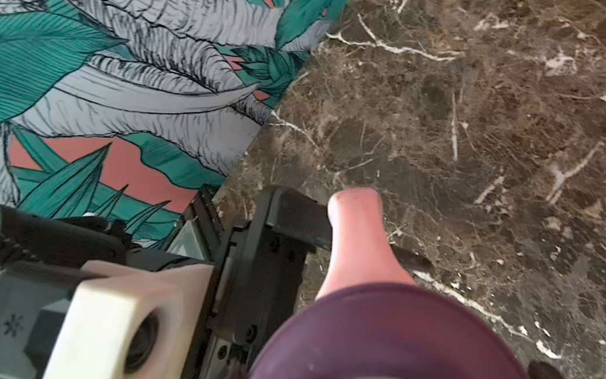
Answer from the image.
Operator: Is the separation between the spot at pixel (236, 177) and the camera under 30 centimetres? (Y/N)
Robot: N
